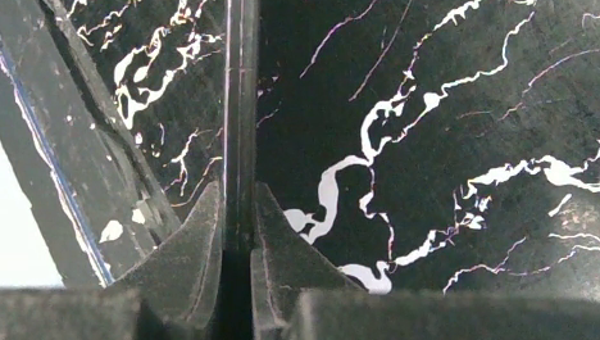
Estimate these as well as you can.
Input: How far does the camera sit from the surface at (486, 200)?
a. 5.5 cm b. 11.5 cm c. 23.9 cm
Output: c
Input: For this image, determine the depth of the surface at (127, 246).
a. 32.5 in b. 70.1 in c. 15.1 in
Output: c
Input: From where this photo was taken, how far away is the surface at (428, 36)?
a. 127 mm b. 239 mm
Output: b
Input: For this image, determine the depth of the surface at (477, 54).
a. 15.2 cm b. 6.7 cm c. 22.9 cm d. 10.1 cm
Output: c
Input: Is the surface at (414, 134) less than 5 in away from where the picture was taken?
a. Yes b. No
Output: b
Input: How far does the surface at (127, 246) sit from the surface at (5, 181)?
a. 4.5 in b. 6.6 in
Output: b
